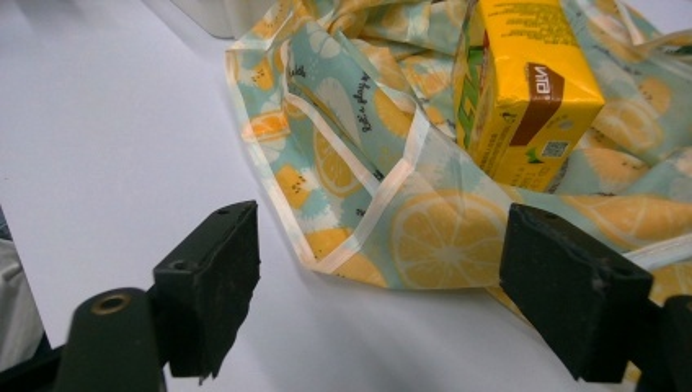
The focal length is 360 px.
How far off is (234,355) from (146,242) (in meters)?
0.075

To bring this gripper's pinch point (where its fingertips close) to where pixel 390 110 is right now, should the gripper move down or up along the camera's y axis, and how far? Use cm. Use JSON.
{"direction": "up", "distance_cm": 4.5}

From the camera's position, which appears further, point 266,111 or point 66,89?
point 66,89

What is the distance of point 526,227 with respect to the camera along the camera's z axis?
0.283ft

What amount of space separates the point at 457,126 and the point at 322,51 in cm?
9.1

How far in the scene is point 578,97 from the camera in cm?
13.6

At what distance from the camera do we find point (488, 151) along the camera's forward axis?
160mm

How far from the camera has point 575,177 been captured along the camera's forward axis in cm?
17.6

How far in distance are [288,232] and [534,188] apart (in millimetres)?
124

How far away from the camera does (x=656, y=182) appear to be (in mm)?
124

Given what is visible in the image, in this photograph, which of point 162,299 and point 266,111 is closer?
point 162,299

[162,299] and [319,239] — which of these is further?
[319,239]

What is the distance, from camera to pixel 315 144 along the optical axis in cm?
19.0

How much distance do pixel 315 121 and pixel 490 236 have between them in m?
0.105

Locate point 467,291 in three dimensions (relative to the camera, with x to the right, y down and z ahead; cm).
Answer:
(5.4, 4.1, 15.4)

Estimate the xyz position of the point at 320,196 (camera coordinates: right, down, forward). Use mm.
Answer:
(-12, 0, 182)

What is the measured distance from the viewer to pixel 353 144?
16.6cm

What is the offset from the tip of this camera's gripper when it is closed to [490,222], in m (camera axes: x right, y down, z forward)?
(0.042, 0.001, 0.011)

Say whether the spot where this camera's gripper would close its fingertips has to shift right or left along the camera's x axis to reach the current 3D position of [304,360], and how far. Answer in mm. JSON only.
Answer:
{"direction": "left", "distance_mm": 25}

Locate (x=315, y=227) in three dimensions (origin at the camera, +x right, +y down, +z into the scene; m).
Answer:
(-0.014, 0.015, 0.172)

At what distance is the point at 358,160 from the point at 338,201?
0.93 inches

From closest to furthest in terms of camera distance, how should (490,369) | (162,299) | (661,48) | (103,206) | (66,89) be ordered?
(162,299) < (490,369) < (103,206) < (661,48) < (66,89)

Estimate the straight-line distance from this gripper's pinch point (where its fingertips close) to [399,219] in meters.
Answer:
0.030

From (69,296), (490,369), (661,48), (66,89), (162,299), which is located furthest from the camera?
(66,89)

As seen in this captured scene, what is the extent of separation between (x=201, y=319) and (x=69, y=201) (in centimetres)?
17.9

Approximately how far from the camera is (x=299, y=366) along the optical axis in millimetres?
140

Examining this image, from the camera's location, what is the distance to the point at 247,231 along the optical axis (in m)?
0.088
